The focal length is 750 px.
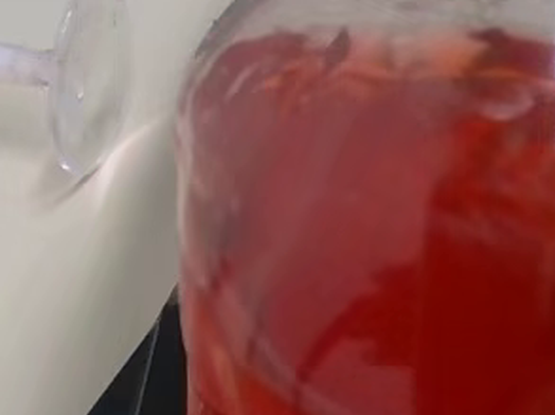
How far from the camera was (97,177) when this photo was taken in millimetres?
275

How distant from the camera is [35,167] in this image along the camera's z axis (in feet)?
0.915

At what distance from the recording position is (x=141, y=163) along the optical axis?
0.281 m

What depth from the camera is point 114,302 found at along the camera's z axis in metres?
0.230

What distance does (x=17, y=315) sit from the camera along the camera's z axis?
224 millimetres

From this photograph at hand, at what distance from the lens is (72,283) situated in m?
0.236

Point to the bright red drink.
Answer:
(447, 387)
